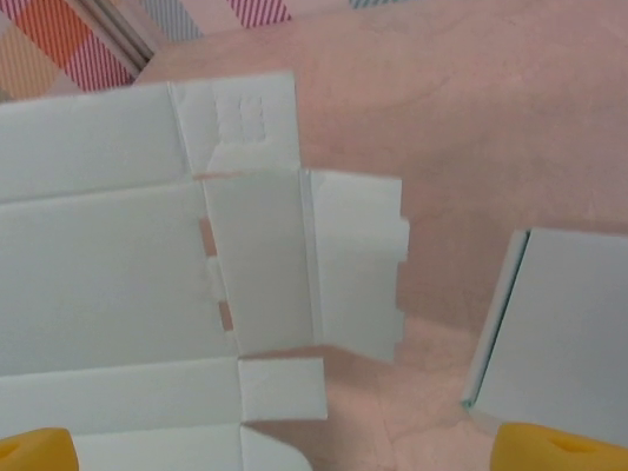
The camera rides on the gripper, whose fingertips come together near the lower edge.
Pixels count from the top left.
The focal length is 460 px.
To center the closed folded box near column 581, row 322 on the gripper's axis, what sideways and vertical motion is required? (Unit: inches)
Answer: Right by 5.5 in / down by 1.6 in.
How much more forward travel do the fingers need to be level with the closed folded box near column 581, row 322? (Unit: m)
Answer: 0.112 m.
